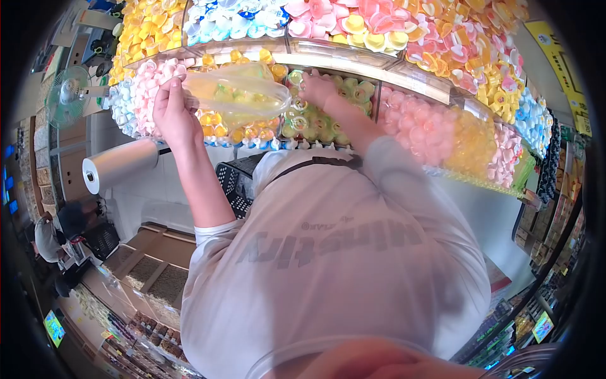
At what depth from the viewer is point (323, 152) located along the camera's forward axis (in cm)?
45.0

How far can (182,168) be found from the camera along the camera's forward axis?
0.893 ft

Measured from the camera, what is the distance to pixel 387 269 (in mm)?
185

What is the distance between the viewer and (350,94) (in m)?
0.545

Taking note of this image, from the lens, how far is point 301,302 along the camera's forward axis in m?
0.178

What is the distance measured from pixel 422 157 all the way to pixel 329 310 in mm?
580

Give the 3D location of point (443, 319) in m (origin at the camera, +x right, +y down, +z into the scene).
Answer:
(0.158, 0.141, 0.137)

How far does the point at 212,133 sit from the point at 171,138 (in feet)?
1.067

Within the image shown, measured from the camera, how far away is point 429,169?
536 millimetres

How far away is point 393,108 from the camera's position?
541mm

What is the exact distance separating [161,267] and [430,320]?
1.630 metres

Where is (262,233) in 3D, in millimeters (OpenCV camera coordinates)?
(-53, 56, 257)

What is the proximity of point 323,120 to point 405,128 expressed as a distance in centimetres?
26.0

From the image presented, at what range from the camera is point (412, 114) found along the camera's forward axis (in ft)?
1.606

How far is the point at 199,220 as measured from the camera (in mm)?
347

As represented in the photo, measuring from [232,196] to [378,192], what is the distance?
47.33 inches

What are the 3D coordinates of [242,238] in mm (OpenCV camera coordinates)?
(-90, 69, 279)
